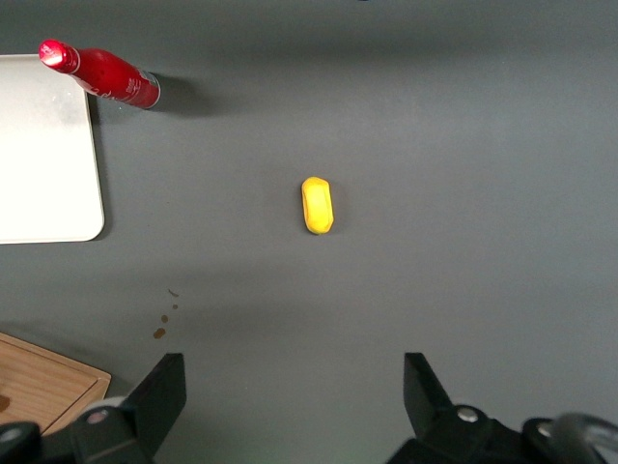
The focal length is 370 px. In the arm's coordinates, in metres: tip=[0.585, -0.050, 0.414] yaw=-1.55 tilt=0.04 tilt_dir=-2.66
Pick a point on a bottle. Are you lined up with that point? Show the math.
Bottle: at (103, 74)
Spot straight below the gripper: (303, 221)
Error right in the picture: about -0.211 m
Error up in the picture: about 0.186 m
Picture right, in the arm's axes = (cos(yaw), sin(yaw)) = (cos(-1.55), sin(-1.55)) = (0.021, -1.000)
Picture up, in the arm's axes = (-sin(yaw), cos(yaw)) = (1.000, 0.021)
Move = error right * picture right + error up * picture up = -0.211 * (0.021, -1.000) + 0.186 * (1.000, 0.021) = (0.182, 0.215) m
New position = tip + move = (0.585, -0.050) + (0.182, 0.215) = (0.767, 0.165) m
Distance to move = sqrt(0.182^2 + 0.215^2) = 0.282 m
Lined up (within 0.02 m)? 0.282 >= 0.02, so no
